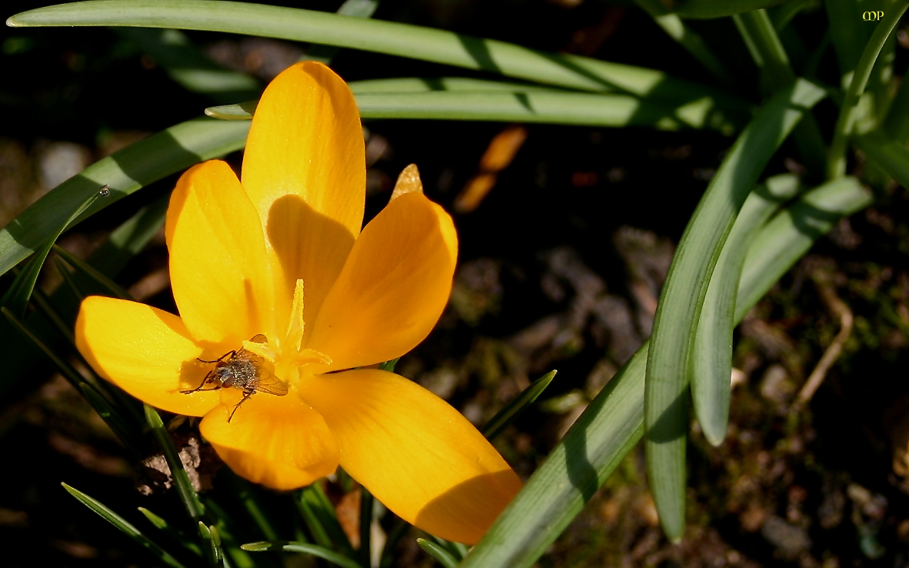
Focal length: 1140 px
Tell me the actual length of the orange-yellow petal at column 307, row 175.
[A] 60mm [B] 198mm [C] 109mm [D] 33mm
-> [D]
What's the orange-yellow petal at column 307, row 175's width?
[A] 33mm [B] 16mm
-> [B]
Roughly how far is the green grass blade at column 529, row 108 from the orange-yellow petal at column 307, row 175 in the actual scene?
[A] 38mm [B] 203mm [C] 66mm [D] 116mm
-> [A]
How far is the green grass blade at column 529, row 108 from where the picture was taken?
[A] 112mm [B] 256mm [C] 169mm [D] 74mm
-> [C]
